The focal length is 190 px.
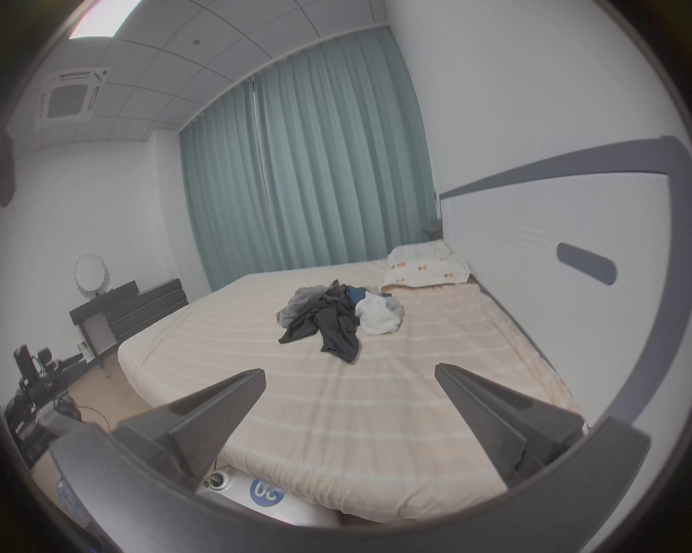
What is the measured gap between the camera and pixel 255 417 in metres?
0.34

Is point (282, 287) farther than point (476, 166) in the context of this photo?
Yes

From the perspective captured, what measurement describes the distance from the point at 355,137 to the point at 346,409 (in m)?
1.97

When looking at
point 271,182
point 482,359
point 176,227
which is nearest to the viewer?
point 482,359

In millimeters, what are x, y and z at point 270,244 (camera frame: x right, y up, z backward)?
(-885, 384, -2112)

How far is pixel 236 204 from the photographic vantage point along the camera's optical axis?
80.80 inches

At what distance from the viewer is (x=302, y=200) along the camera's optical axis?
1.84 m

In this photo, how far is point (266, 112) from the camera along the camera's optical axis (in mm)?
1567

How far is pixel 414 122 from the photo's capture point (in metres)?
1.33

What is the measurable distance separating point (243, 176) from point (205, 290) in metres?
1.92

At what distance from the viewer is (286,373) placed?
48.2 cm

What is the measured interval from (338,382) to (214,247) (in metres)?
2.84

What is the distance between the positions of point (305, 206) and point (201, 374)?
68.18 inches

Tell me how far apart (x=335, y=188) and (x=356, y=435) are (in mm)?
1843

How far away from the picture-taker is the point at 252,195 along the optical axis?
6.454 ft

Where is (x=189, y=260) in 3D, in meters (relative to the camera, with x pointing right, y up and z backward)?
(-2.429, 0.257, -2.378)

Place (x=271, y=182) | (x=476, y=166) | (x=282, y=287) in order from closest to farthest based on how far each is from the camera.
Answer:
(x=476, y=166) < (x=282, y=287) < (x=271, y=182)

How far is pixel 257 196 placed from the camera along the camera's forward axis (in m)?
1.94

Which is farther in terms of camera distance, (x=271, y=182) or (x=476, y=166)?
(x=271, y=182)

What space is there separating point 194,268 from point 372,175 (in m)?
2.89

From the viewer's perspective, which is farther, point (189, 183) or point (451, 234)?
point (189, 183)

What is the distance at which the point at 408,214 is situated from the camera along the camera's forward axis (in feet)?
5.46

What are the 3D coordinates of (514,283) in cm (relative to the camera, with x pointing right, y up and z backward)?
(50.2, -2.0, -43.7)
